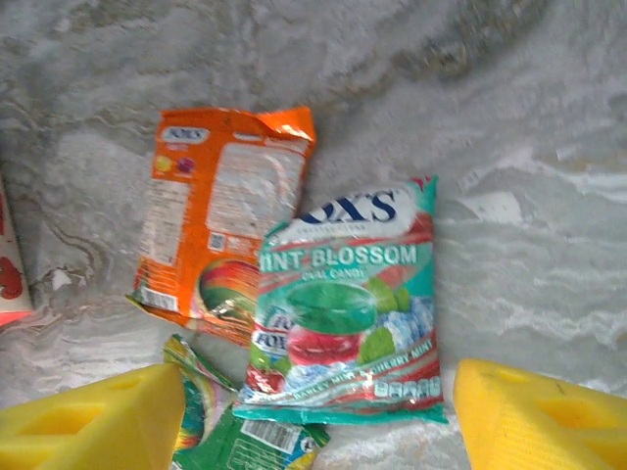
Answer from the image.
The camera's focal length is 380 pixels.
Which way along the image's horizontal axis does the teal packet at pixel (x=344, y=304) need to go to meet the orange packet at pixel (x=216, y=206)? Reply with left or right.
Left
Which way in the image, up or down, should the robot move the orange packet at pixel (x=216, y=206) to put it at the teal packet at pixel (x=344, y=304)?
Down
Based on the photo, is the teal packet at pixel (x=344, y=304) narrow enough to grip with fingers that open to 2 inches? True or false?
False
